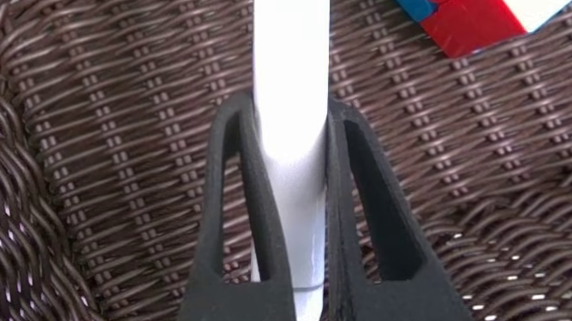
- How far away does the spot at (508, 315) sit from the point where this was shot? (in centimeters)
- 15.8cm
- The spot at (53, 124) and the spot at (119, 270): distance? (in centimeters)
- 5.7cm
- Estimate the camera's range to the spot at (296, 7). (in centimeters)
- 11.1cm
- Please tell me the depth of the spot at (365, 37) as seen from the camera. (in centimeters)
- 20.4cm
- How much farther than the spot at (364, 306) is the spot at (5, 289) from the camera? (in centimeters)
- 7.7cm
